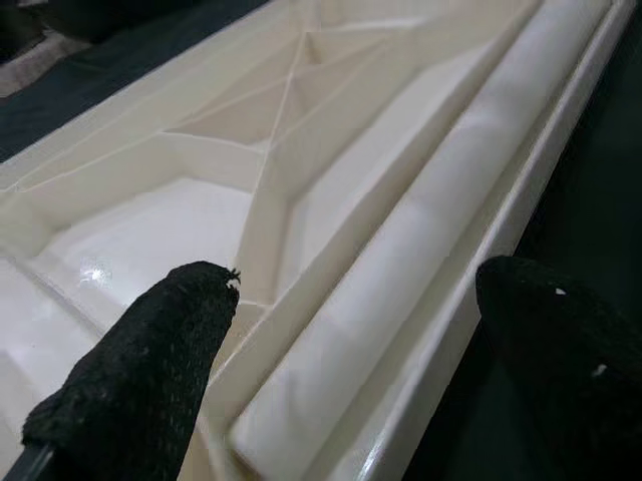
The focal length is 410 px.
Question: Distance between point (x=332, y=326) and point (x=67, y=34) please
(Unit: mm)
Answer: Somewhere around 1034 mm.

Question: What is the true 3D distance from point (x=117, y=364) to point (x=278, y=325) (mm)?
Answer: 60 mm

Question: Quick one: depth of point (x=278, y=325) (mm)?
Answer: Its depth is about 118 mm.

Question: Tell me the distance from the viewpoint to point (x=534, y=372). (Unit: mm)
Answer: Around 74 mm.

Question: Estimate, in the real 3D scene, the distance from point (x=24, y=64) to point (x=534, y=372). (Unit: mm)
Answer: roughly 1077 mm

